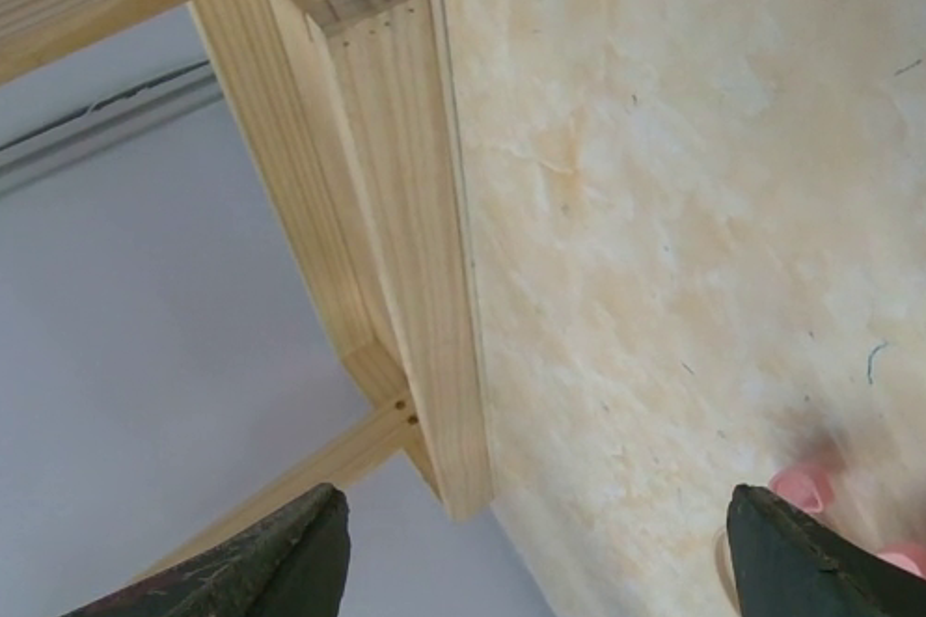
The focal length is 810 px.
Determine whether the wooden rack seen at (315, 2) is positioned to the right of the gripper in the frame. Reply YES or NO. NO
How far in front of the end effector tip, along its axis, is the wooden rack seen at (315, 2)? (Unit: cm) 23.2
